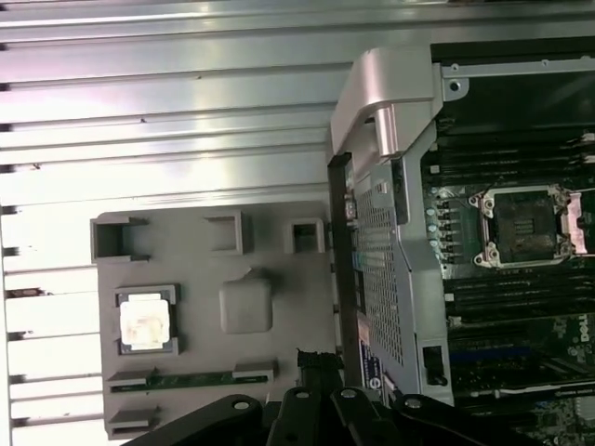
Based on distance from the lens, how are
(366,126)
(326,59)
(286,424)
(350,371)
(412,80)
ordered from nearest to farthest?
(286,424) → (412,80) → (366,126) → (350,371) → (326,59)

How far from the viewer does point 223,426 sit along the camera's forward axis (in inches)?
3.83

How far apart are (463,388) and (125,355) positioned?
285 mm

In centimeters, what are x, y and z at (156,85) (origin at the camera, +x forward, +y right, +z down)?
(35.7, -13.6, -13.9)

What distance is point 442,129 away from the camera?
0.33 meters

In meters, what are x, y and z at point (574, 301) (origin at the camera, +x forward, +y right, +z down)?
(0.343, 0.262, 0.069)

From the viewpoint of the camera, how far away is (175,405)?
0.34 metres

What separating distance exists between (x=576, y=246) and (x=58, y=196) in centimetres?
49.1

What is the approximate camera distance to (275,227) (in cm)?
34.9

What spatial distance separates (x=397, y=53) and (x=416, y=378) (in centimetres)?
17.1

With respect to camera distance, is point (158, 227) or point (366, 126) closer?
point (366, 126)

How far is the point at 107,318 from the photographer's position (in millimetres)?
339

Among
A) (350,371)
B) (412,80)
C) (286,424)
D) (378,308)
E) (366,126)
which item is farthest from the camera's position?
(350,371)

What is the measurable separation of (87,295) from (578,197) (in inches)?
18.45

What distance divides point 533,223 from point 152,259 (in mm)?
360

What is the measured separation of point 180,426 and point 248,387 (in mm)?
262

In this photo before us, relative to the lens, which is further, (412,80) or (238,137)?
(238,137)

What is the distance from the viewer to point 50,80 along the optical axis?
353 millimetres

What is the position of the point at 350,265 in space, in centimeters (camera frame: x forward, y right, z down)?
(34.0, 5.0, 3.4)

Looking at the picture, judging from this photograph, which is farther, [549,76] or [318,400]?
[549,76]

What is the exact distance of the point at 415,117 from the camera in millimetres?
195

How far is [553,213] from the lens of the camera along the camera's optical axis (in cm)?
34.5

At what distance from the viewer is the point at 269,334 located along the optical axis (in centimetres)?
34.5
